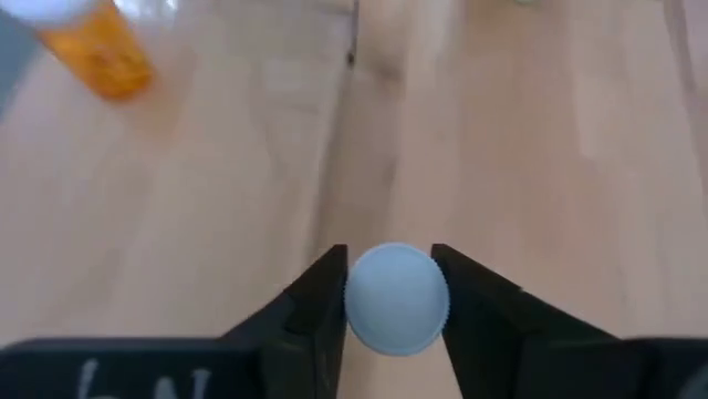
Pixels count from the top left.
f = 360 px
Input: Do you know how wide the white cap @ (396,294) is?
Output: 26 mm
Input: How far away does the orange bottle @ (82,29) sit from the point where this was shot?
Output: 175 mm
